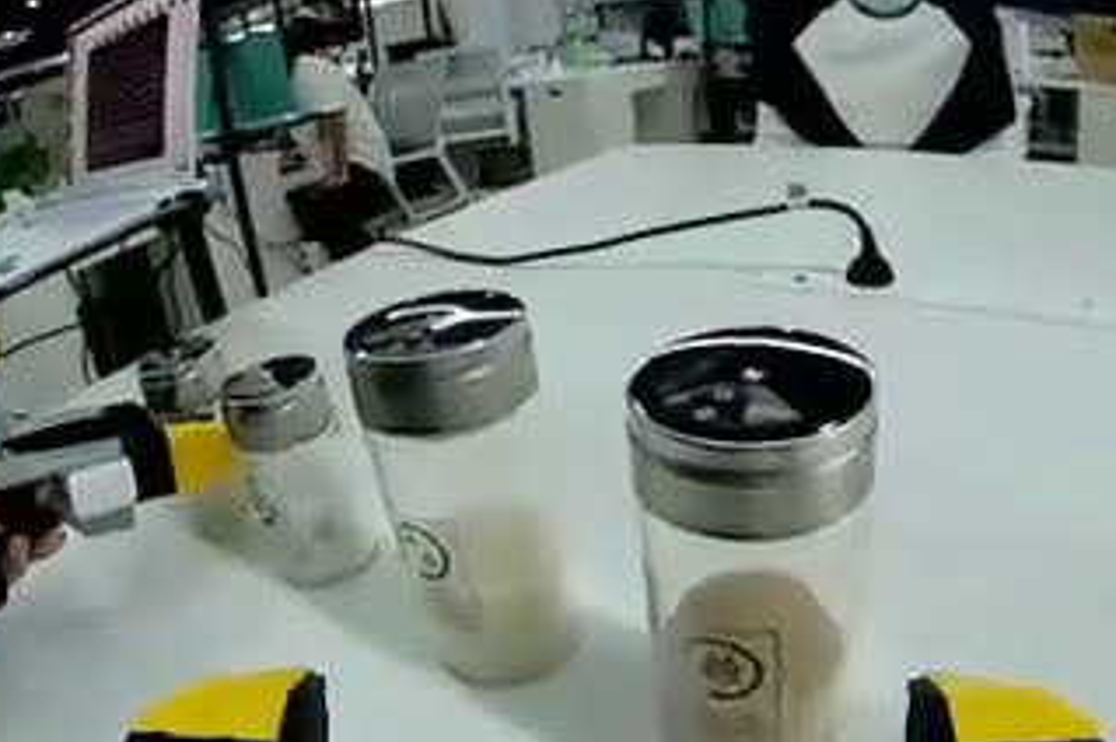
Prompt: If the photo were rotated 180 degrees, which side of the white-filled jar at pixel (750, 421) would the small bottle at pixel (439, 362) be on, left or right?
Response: Right.

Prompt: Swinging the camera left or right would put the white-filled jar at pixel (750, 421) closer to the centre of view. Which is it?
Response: Right.

